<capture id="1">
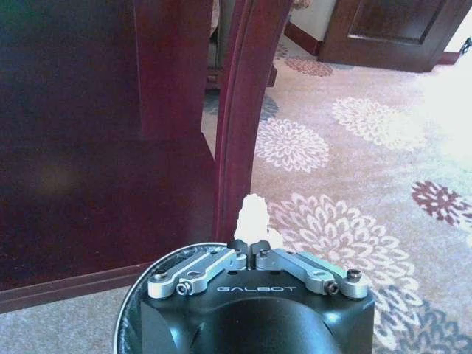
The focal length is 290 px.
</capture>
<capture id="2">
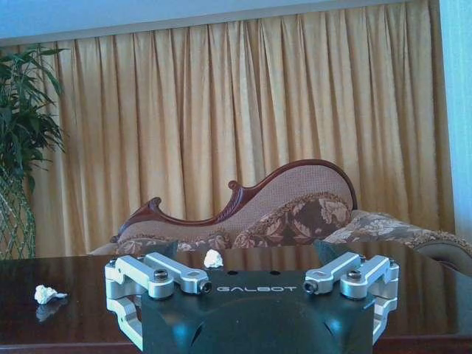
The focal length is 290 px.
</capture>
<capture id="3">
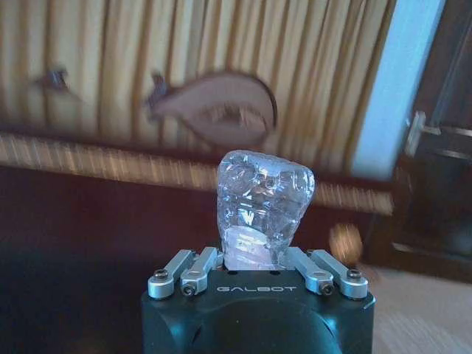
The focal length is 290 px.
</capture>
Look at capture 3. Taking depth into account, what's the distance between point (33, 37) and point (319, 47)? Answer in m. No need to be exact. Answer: Estimated: 2.2 m.
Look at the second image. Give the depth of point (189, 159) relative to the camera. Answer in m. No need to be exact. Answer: Maybe 2.6 m.
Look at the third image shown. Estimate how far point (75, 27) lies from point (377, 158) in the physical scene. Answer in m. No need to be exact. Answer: The distance is about 2.4 m.
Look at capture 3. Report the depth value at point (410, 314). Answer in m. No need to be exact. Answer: Point (410, 314) sits about 1.5 m away.
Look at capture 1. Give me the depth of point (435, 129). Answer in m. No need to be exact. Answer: Looks like 1.4 m.
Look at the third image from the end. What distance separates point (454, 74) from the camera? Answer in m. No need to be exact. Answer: It's 2.1 m away.
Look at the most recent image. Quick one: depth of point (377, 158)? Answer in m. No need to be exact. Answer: Estimated at 1.9 m.
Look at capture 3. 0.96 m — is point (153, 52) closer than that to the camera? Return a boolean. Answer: false
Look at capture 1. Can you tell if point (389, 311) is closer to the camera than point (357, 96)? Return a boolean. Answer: true
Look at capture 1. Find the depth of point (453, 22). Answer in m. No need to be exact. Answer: Its depth is about 1.8 m.
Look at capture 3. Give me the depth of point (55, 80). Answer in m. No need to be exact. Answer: Maybe 1.7 m.
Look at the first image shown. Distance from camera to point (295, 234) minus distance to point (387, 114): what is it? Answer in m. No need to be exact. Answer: My estimate is -0.6 m.
